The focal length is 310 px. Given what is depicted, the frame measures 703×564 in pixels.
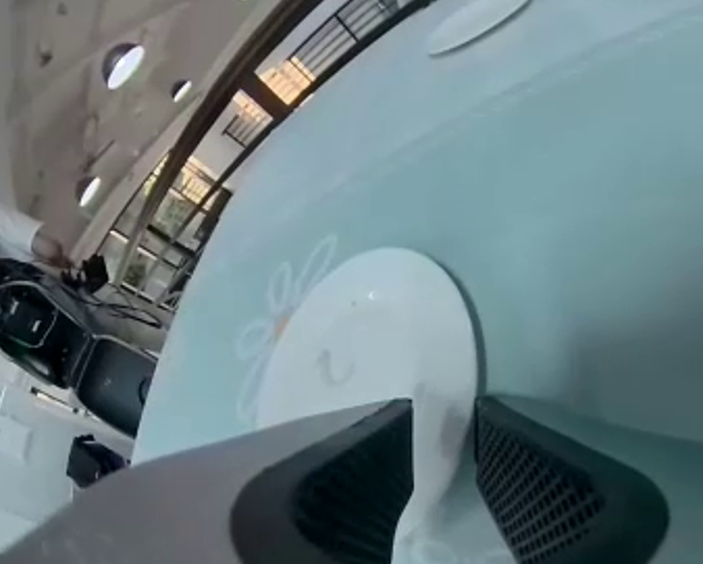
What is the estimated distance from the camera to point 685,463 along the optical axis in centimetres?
4.8

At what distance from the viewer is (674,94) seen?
0.261 ft

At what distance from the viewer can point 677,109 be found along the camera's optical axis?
7.8cm

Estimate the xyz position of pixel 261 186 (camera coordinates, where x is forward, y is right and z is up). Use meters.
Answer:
(0.578, -0.172, 0.173)

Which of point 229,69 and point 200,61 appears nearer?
point 229,69

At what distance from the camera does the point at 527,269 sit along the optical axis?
0.370ft

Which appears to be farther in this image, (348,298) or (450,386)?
(348,298)

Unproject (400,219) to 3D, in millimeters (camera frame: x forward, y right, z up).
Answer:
(196, 30, 40)

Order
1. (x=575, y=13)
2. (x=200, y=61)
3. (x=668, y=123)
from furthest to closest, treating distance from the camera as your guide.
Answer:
(x=200, y=61), (x=575, y=13), (x=668, y=123)

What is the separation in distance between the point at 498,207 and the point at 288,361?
0.540 ft

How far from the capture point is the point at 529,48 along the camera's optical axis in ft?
0.595

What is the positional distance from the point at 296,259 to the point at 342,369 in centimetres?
14.0

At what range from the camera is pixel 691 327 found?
5.8cm

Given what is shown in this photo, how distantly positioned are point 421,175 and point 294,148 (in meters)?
0.408

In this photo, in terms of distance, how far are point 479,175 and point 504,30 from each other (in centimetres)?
21.1

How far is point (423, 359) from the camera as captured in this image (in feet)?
0.441

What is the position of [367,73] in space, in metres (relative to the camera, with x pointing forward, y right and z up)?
(0.488, 0.011, 0.364)

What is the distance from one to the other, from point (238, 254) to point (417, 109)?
312 millimetres

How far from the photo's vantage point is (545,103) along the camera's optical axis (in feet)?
0.469

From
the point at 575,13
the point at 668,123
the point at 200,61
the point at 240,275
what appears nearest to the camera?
the point at 668,123

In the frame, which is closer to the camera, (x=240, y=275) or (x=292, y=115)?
(x=240, y=275)

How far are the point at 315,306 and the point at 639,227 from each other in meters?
0.192

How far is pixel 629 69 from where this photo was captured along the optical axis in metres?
0.104
